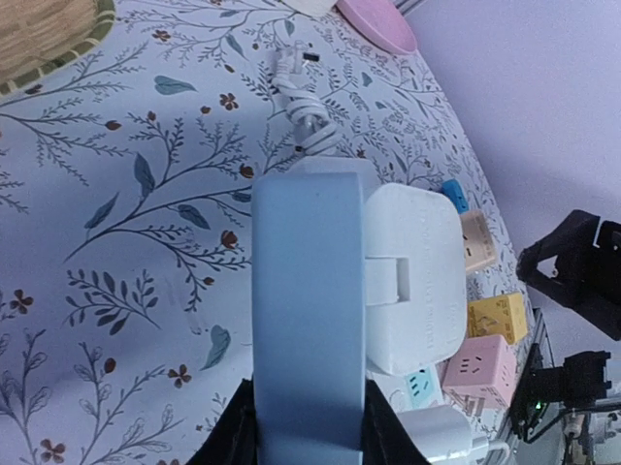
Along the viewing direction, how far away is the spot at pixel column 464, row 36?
54.8 centimetres
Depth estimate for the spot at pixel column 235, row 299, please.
19.3 centimetres
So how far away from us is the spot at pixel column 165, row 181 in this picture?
18.7 centimetres
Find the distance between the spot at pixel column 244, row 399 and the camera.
7.9 centimetres
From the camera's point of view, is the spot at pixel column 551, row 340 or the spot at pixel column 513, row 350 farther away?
The spot at pixel column 551, row 340
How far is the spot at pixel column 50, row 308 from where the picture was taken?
12.6 centimetres
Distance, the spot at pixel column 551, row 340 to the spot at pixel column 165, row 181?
82.0 centimetres
